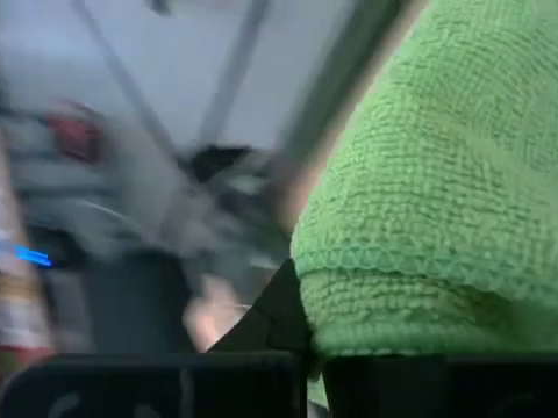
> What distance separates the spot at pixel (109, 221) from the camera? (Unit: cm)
Close to 266.2 centimetres.
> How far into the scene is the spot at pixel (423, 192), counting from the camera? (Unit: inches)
Estimated at 2.7 inches.
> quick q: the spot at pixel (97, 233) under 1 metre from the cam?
no
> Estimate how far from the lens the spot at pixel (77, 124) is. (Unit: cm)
Maybe 274.6 centimetres.
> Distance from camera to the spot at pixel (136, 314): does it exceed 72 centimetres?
yes
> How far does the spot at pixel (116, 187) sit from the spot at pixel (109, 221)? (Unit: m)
Just about 0.275 metres.
